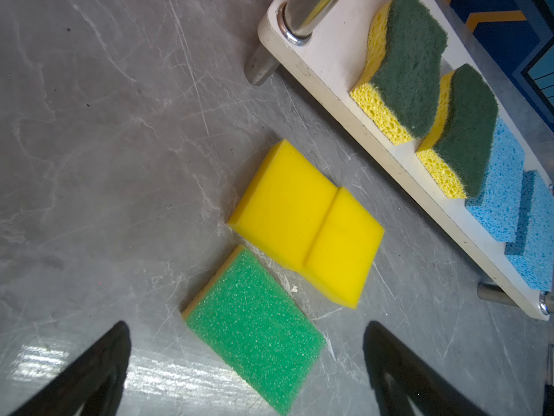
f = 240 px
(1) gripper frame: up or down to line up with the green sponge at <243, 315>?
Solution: down
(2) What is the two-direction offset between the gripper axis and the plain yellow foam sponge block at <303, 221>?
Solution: 5.1 centimeters to the right / 2.6 centimeters down
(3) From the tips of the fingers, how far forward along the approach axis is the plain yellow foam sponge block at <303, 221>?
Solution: approximately 12.2 centimeters
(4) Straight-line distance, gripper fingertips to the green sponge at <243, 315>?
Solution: approximately 10.3 centimeters
